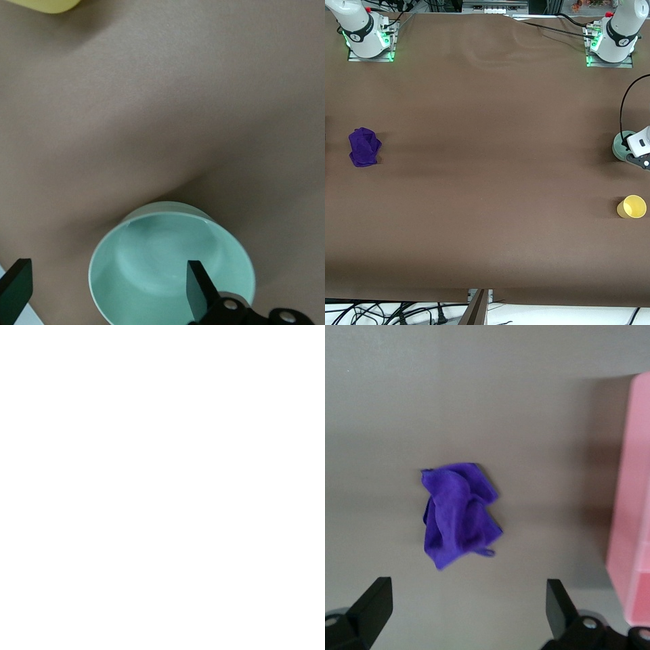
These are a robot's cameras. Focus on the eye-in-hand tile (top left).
- how far left or right do the fingers have to go to be in line with the bowl at (173, 267)
Give it in centimeters. Count left as positive.
= -5.0
- What vertical jog, in the gripper's frame, puts the fingertips in line with the bowl at (173, 267) (centimeters)? Use signs: + is down.
= 3.3
